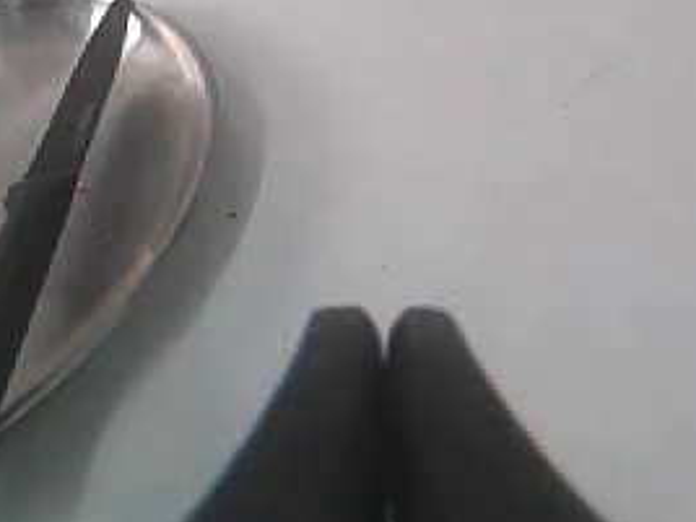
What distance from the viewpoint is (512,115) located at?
0.396 metres

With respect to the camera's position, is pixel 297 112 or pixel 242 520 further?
pixel 297 112

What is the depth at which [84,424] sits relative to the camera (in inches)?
13.65

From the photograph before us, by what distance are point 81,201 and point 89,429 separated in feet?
0.311

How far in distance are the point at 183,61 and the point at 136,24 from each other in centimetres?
3.8

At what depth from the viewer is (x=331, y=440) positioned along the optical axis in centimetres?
8.8

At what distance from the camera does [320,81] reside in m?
0.436

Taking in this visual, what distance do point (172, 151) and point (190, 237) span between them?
4.0 cm

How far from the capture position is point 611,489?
0.293m

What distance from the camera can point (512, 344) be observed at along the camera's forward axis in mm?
331

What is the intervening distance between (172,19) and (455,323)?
0.408 m

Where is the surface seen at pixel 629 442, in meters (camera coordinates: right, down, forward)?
(0.064, 0.040, 0.301)

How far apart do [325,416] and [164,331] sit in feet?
0.910

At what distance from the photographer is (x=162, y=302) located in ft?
1.224

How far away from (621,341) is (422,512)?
0.809ft

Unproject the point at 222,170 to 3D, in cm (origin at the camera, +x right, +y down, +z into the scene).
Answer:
(-4.1, -2.9, 41.2)

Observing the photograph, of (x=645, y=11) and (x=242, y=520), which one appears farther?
(x=645, y=11)

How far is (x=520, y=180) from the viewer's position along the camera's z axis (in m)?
0.374

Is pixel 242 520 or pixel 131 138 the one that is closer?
pixel 242 520

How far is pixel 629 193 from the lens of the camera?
358 mm

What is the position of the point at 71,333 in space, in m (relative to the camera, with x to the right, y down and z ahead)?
(-0.077, 0.020, 0.368)
